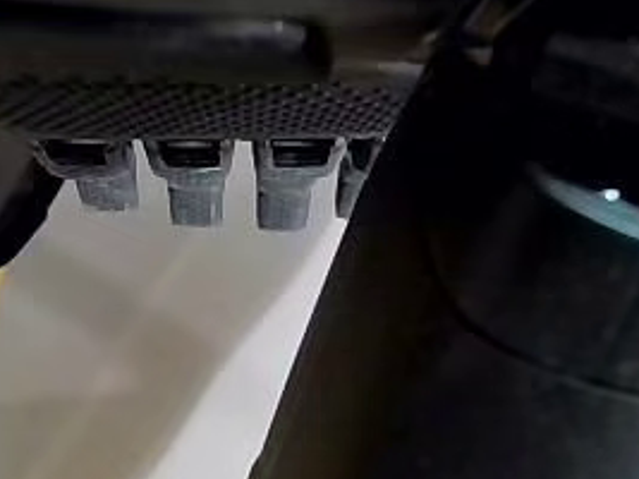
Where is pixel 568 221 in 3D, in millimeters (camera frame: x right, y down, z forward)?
(19, -1, 57)

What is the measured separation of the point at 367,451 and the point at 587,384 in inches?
0.77

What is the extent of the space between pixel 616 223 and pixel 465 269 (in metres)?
0.01

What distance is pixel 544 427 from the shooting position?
62 millimetres

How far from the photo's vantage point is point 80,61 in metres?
0.07

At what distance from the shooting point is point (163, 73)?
69mm

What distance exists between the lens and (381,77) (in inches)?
2.77

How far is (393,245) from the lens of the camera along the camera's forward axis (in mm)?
64

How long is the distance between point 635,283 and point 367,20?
0.03m

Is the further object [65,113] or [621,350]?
[65,113]

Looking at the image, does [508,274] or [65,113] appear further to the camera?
[65,113]

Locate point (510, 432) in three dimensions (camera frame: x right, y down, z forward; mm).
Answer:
(16, 17, 62)

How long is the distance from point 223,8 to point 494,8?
0.02 m

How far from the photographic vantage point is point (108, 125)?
0.09 metres

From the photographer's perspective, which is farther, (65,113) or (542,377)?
(65,113)

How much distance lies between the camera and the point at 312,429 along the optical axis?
0.07 m

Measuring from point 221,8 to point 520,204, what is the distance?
28 millimetres

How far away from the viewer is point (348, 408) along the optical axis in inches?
2.59

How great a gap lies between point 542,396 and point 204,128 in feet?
0.18

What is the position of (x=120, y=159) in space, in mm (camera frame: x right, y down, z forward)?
(-36, -14, 128)

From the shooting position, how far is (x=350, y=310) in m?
0.07
